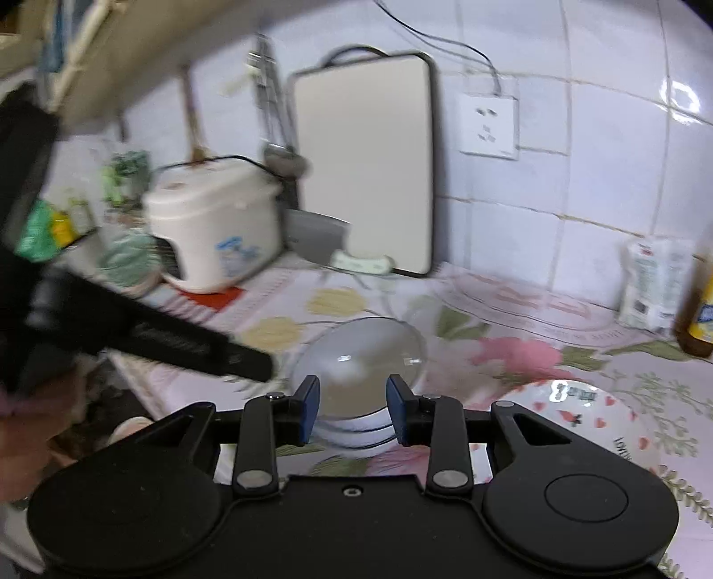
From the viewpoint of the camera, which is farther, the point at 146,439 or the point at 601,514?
the point at 146,439

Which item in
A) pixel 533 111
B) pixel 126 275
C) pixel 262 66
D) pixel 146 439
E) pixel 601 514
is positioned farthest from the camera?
pixel 126 275

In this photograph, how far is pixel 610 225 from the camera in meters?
0.36

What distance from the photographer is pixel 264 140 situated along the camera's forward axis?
58.9 cm

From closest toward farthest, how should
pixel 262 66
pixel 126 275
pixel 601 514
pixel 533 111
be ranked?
pixel 601 514
pixel 533 111
pixel 262 66
pixel 126 275

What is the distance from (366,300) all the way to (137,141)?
1.13m

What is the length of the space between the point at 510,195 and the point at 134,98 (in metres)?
1.22

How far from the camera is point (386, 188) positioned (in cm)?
50.8

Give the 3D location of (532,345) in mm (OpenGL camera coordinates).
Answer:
(237, -47, -387)

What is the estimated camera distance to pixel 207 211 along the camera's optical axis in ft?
1.63

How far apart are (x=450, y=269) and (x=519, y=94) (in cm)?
31.5

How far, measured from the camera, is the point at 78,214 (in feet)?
3.97

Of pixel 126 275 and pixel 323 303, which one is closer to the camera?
pixel 323 303

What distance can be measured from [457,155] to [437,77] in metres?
0.13

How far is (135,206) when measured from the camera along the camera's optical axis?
3.227ft

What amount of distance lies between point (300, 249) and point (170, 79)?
0.68 metres

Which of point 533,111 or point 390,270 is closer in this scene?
point 533,111

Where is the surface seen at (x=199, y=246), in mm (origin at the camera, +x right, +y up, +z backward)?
(-259, 107, -519)

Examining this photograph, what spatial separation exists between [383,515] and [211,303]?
0.59m

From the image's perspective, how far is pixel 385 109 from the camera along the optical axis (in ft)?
1.44

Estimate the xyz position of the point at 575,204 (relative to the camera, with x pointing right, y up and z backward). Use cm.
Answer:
(32.4, 15.2, -38.3)

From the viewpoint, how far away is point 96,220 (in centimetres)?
130.5

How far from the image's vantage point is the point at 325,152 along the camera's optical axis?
0.54m
